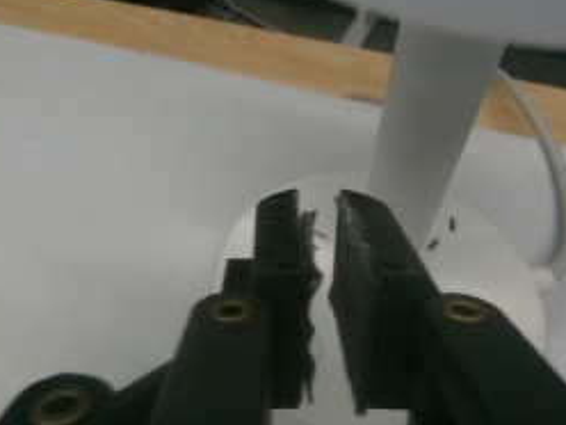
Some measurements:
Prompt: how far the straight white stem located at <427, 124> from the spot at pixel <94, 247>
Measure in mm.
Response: 158

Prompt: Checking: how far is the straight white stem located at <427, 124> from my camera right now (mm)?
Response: 117

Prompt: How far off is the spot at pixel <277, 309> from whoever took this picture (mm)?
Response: 77

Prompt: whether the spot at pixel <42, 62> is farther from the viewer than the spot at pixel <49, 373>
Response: yes

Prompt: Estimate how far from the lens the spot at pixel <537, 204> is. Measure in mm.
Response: 250

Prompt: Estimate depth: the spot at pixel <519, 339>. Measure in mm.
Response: 66

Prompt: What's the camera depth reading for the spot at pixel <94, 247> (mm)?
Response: 217

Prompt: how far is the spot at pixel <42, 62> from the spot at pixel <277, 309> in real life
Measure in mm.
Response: 304

